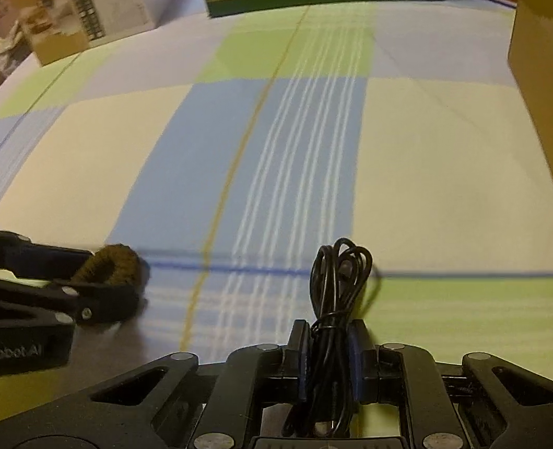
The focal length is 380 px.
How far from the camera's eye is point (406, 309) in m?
0.169

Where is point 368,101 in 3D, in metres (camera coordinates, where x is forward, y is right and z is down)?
(0.266, 0.064, -0.089)

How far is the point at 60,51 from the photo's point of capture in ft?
1.395

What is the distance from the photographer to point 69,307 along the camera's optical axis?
14.0 centimetres

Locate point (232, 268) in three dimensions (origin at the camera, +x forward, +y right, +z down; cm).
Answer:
(20.0, -2.3, 2.2)

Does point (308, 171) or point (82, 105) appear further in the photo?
point (82, 105)

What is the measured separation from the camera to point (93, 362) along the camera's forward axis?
0.179 m

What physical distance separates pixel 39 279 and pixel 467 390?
20.6 centimetres

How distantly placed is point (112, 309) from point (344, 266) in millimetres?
113

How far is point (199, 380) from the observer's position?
89mm

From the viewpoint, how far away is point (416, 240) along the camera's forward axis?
0.190 metres

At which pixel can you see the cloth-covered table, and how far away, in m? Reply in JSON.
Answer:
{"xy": [434, 148], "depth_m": 0.228}

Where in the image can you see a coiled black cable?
(334,294)

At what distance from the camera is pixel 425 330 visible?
161 mm

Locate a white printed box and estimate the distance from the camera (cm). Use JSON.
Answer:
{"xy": [89, 7], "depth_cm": 38.3}

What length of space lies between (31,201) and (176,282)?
167 millimetres

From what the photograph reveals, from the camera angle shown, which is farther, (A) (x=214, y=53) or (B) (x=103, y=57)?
(B) (x=103, y=57)

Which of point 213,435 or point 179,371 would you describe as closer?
point 213,435

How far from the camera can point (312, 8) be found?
1.263ft

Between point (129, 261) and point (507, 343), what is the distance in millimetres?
192
